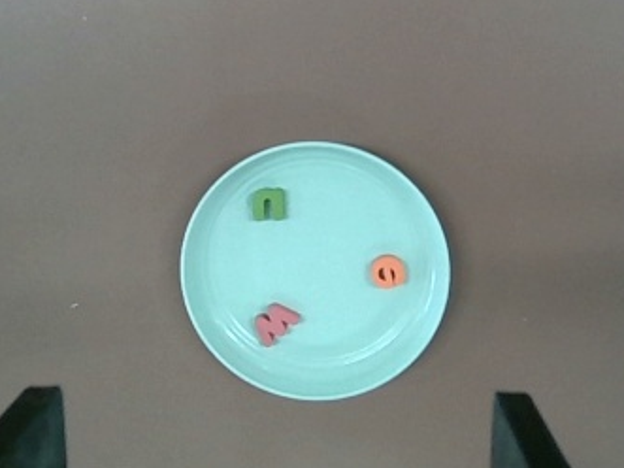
The true width of the blue plate at (x=355, y=210) is 19.8 cm.
Looking through the camera, the blue plate at (x=355, y=210) is about 54.8 cm away.
